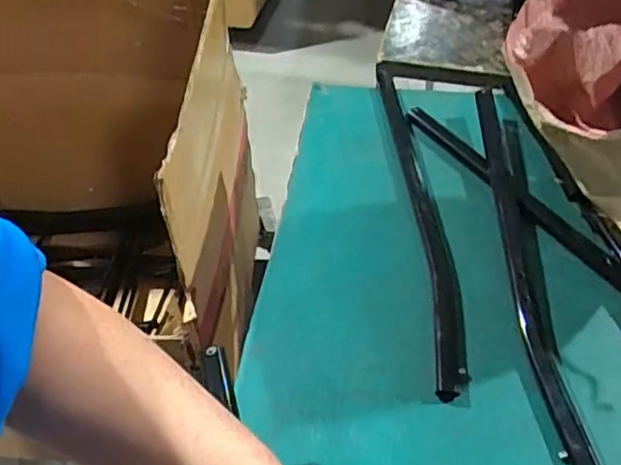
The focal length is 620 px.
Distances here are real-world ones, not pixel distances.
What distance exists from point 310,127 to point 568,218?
1.232 ft

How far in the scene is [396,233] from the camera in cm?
78.7

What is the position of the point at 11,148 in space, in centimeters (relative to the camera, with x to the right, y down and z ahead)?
(-73.6, -20.6, 152.2)

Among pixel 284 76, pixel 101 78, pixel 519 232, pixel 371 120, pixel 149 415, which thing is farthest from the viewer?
pixel 284 76

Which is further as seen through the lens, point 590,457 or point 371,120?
point 371,120

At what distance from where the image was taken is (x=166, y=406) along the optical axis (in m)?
0.339

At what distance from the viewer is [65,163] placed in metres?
1.583

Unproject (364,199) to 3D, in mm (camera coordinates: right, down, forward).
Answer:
(71, -44, 822)

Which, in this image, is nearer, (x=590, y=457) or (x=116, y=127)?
(x=590, y=457)

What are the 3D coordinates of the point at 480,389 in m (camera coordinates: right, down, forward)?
(0.173, 0.160, 0.629)

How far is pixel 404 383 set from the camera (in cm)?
64.4

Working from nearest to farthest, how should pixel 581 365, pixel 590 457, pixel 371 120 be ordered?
pixel 590 457, pixel 581 365, pixel 371 120

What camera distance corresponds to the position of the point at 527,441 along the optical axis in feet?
1.937

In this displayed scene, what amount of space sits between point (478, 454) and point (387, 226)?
0.308 meters

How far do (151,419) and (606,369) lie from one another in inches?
19.58

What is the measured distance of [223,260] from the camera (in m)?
1.158

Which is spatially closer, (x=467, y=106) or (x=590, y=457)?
(x=590, y=457)

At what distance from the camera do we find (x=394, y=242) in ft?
2.555

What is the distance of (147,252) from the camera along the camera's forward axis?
1526 millimetres

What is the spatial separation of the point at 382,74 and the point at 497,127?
0.666 feet

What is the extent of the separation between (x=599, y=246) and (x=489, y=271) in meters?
0.141

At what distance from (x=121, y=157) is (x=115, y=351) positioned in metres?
1.324

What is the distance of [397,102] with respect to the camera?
94.1 cm
